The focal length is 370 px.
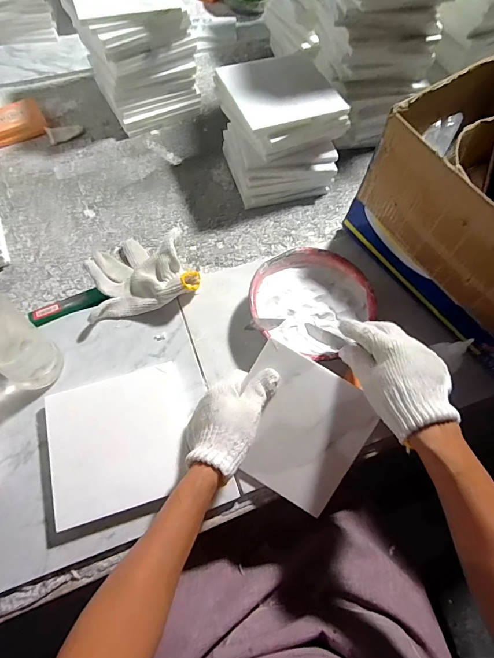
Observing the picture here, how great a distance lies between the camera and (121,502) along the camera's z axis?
1.390ft

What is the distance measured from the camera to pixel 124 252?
58.1 centimetres

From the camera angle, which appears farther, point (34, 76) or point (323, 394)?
point (34, 76)

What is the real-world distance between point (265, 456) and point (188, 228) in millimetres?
380

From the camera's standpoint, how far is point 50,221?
0.601 m

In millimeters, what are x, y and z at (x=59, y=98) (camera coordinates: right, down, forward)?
(-368, -454, 724)

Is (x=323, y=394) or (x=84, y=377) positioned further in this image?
(x=84, y=377)

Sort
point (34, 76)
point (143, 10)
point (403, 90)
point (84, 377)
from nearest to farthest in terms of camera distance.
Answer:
point (84, 377)
point (143, 10)
point (403, 90)
point (34, 76)

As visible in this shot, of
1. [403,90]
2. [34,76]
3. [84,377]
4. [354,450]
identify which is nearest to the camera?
[354,450]

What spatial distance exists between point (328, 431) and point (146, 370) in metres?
0.240

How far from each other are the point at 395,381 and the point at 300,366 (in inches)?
4.31

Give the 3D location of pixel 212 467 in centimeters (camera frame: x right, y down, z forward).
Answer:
(-3.4, 13.6, 36.2)

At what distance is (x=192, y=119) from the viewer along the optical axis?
718mm

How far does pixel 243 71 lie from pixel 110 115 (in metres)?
0.304

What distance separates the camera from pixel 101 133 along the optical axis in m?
0.695

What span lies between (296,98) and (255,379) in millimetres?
427

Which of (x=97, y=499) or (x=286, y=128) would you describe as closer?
(x=97, y=499)

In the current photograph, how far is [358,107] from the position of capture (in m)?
0.651

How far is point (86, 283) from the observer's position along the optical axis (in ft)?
1.830

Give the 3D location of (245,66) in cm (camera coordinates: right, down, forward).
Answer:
(-0.2, -39.6, 55.7)

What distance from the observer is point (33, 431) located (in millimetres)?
451

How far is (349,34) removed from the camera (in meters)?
0.554

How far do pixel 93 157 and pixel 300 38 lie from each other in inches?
18.10
